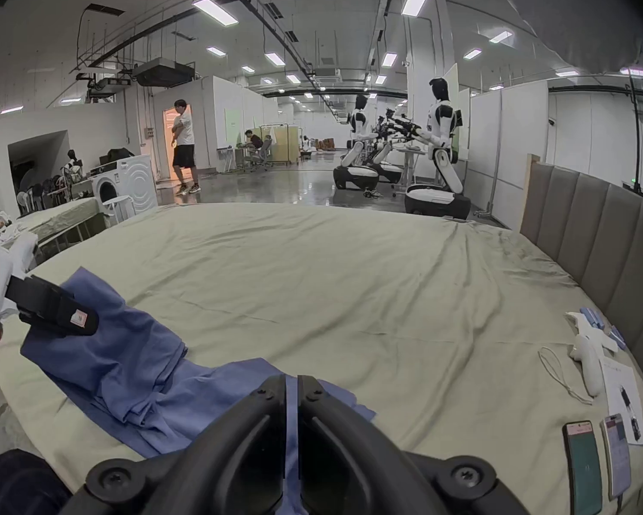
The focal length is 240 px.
How far away does the blue shirt @ (144, 373) sit from the point where this was shot, in millimetres? Roughly is fine. Number only.
227
So how far is the blue shirt @ (144, 373) from the spot at pixel (445, 198), in millimetres? Roughly is fine. Number only.
2673
Depth of the spot at pixel (353, 264) from the viewer, in millimetres? Roughly is fine. Number only.
574
Range to the spot at pixel (297, 103), in millimetres? Roughly is fine. Number only.
6981
Where along the depth axis is the spot at pixel (445, 198), counting from the camera, in millimetres? Roughly is fine. Number only.
2301
